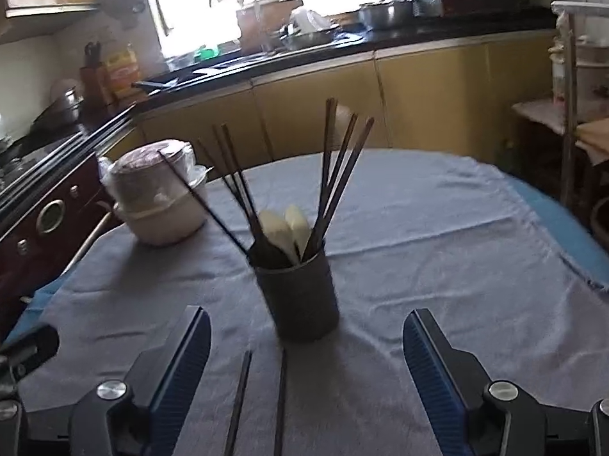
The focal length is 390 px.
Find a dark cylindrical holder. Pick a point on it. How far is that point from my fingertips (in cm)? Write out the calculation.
Where the fingertips would meet: at (306, 317), depth: about 12.9 cm
Dark cylindrical holder: at (298, 293), depth: about 37.8 cm
Forward = object depth - fingertip depth = 37.8 - 12.9 = 24.9 cm
Right of the fingertips: about -0.6 cm
Down from the fingertips: about 4.6 cm
Straight-line distance = sqrt(forward^2 + right^2 + down^2) = sqrt(24.9^2 + (-0.6)^2 + 4.6^2) = 25.3 cm
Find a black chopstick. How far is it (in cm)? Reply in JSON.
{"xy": [244, 371], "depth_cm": 38.5}
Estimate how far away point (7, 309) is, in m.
0.542
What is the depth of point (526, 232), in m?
0.468
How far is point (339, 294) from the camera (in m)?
0.466
